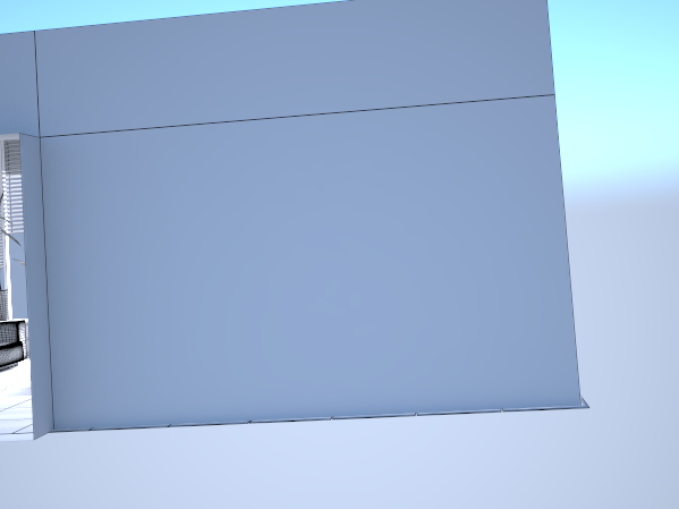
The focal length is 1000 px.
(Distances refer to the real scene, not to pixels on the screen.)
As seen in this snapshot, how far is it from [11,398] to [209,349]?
9.75 feet

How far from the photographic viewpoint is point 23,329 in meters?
12.3

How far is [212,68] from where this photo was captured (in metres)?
7.45

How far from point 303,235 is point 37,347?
6.97ft

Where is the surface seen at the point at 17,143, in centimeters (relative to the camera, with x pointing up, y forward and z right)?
(159, 1424, -463)

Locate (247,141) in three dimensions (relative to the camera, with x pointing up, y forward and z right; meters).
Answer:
(0.85, 7.43, -0.69)

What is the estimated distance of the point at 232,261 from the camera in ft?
24.5

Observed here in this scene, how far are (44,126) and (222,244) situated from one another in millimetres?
1671

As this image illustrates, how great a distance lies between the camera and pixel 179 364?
753 cm

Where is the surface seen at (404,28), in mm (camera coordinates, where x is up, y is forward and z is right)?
(1663, 7274, 478)

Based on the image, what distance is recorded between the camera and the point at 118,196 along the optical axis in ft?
24.8

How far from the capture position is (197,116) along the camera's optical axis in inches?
294

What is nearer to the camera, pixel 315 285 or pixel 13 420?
pixel 315 285

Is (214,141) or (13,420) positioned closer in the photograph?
(214,141)

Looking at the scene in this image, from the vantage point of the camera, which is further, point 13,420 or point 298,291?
point 13,420

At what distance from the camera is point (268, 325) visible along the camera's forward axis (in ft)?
24.4

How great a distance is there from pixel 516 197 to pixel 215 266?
2271 millimetres

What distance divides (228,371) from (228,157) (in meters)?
1.59

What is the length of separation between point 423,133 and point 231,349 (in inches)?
84.1

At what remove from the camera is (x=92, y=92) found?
298 inches

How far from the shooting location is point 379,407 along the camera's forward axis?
7369 millimetres
